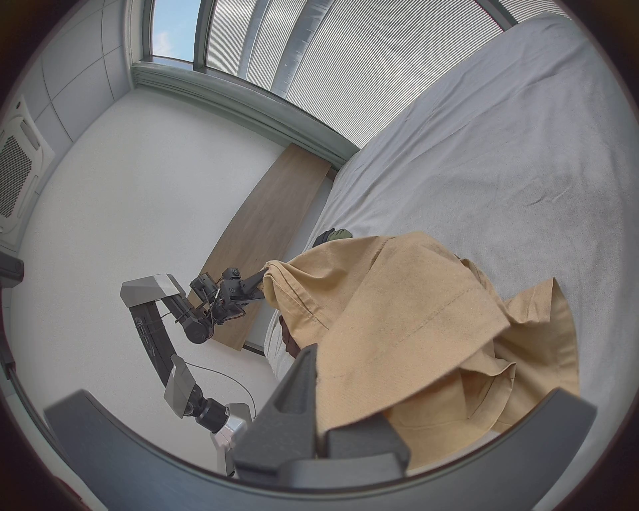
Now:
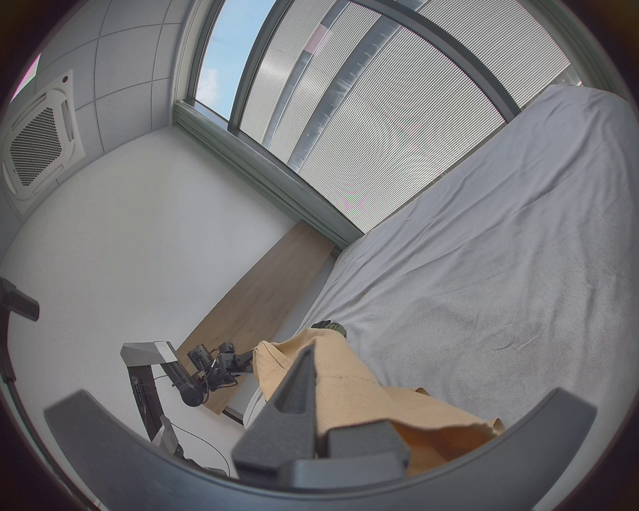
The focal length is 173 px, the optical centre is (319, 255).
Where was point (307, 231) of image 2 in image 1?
[299, 154]
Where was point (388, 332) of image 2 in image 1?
[398, 219]
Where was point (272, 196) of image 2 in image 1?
[255, 124]
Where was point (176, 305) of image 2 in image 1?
[178, 253]
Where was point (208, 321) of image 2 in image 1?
[212, 260]
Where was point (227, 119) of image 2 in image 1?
[191, 61]
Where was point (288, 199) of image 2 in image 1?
[273, 123]
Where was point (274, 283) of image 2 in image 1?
[272, 210]
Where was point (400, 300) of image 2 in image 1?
[407, 187]
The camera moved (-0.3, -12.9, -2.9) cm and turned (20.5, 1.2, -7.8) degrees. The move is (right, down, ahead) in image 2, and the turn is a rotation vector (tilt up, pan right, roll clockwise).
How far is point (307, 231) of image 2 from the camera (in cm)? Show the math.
Same point in image 1: (299, 154)
Lens distortion: too large to triangulate
Depth by eye ≈ 151.1 cm
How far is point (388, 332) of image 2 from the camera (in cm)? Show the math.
Same point in image 1: (398, 219)
Lens distortion: too large to triangulate
Depth by eye ≈ 42.9 cm
